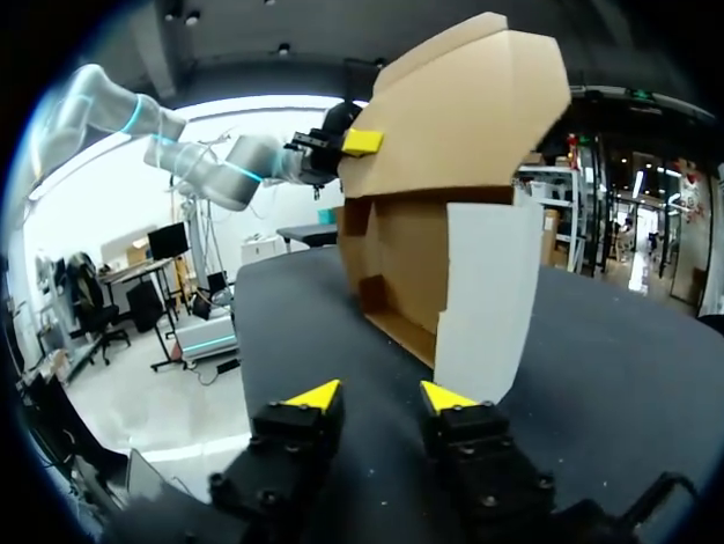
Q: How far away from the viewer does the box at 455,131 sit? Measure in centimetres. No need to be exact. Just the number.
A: 13
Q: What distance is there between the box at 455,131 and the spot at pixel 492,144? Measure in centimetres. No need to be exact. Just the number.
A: 3
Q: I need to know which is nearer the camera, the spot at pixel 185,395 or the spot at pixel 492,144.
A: spot at pixel 492,144
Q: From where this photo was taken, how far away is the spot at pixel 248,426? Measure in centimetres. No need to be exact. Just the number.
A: 92
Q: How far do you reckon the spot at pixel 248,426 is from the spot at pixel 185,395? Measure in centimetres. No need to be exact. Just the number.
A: 57
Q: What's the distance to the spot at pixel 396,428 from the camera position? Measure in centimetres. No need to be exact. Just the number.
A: 13
